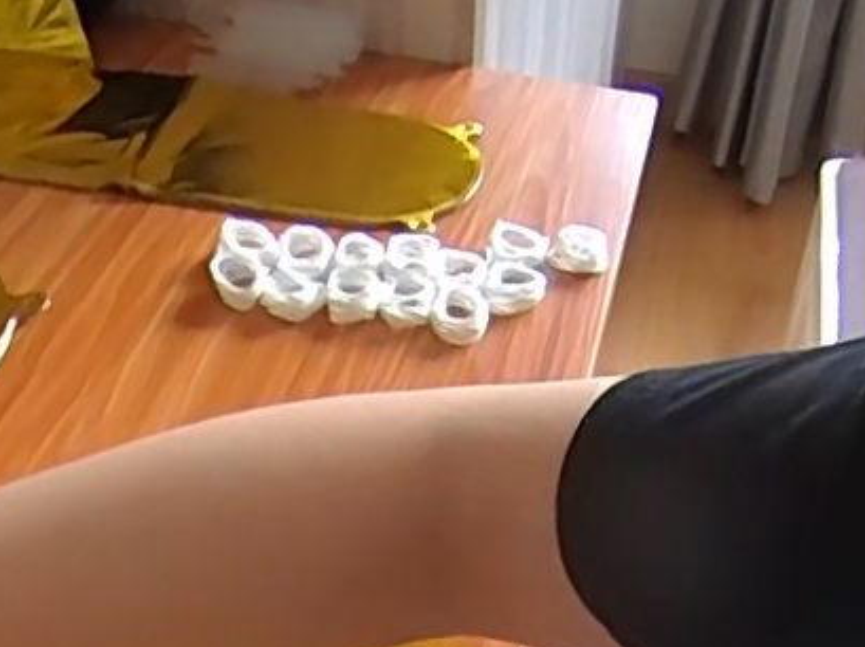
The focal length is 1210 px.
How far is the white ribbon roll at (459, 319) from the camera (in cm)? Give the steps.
Endpoints: (459, 283), (459, 346)
Real span ≈ 3.0 cm
Span in the image = 346 - 283 = 63 px
Distance from the camera = focal length · real span / span in the image = 1210 · 3.0 / 63 = 57.6 cm
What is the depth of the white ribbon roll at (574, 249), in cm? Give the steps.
Endpoints: (548, 250), (609, 249)
Real span ≈ 3.1 cm
Span in the image = √((609 - 548)² + (250 - 249)²) = 61 px
Distance from the camera = focal length · real span / span in the image = 1210 · 3.1 / 61 = 61.5 cm
